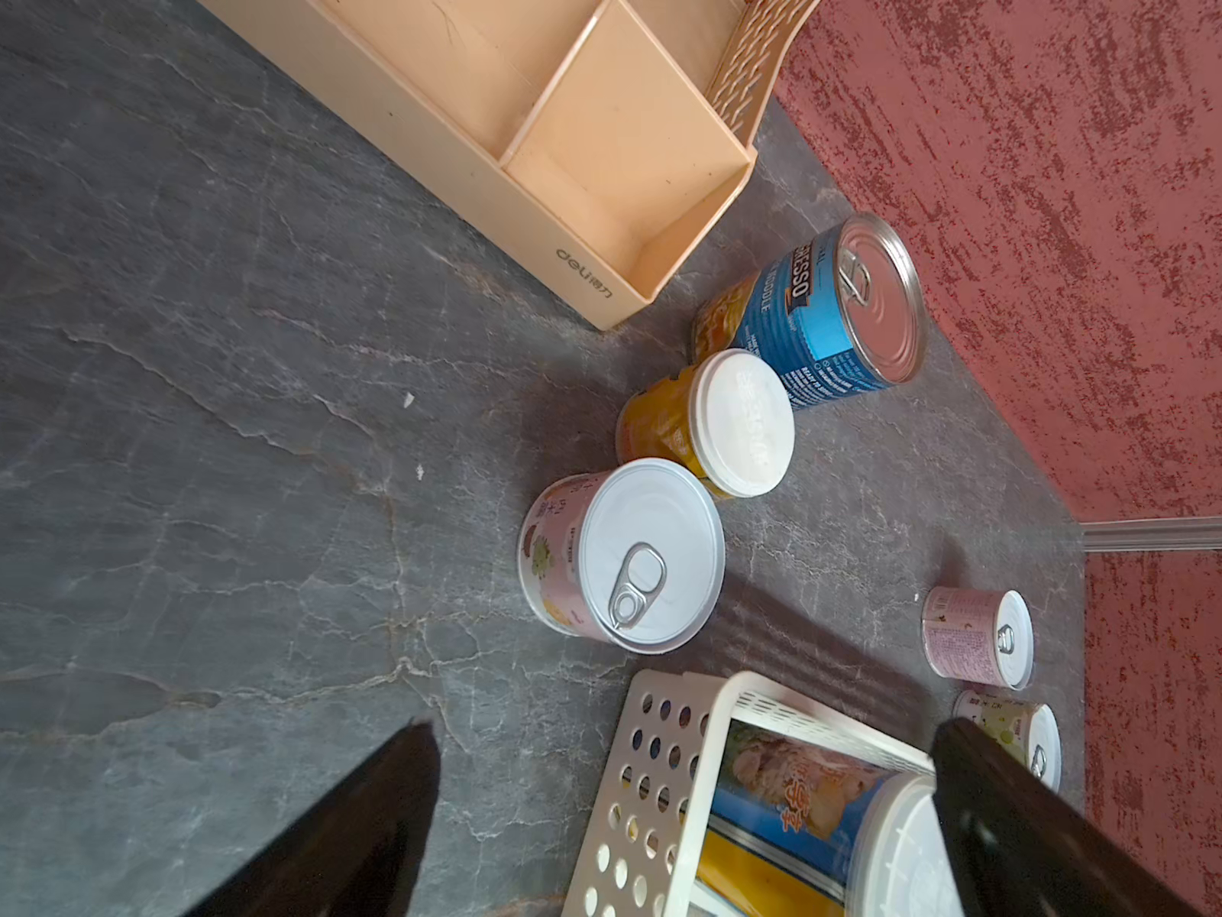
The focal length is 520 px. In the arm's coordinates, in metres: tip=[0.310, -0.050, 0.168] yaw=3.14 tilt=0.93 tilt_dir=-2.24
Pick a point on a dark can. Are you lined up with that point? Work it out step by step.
Dark can: at (830, 310)
Spot straight below the gripper: (440, 651)
Offset right in the image: about 0.133 m
Offset up in the image: about 0.143 m
Image right, in the arm's axes = (cos(yaw), sin(yaw)) = (cos(3.14), sin(3.14)) = (-1.000, 0.002)
Image up, in the arm's axes = (-sin(yaw), cos(yaw)) = (-0.002, -1.000)
Move = offset right * image right + offset up * image up = 0.133 * (-1.000, 0.002) + 0.143 * (-0.002, -1.000) = (-0.133, -0.143) m
Goal = tip + move = (0.310, -0.050) + (-0.133, -0.143) = (0.177, -0.193) m
Distance to move = sqrt((-0.133)^2 + (-0.143)^2) = 0.195 m
Lined up (within 0.02 m)? 0.195 >= 0.02, so no
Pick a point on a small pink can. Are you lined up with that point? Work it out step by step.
Small pink can: at (977, 625)
Spot straight below the gripper: (440, 651)
Offset right in the image: about 0.405 m
Offset up in the image: about -0.011 m, ignoring height (the point only appears above the landing spot because of the viewpoint)
Image right, in the arm's axes = (cos(yaw), sin(yaw)) = (cos(3.14), sin(3.14)) = (-1.000, 0.002)
Image up, in the arm's axes = (-sin(yaw), cos(yaw)) = (-0.002, -1.000)
Move = offset right * image right + offset up * image up = 0.405 * (-1.000, 0.002) + (-0.011) * (-0.002, -1.000) = (-0.405, 0.012) m
Goal = tip + move = (0.310, -0.050) + (-0.405, 0.012) = (-0.095, -0.038) m
Distance to move = sqrt((-0.405)^2 + 0.012^2) = 0.405 m
Lined up (within 0.02 m)? 0.405 >= 0.02, so no
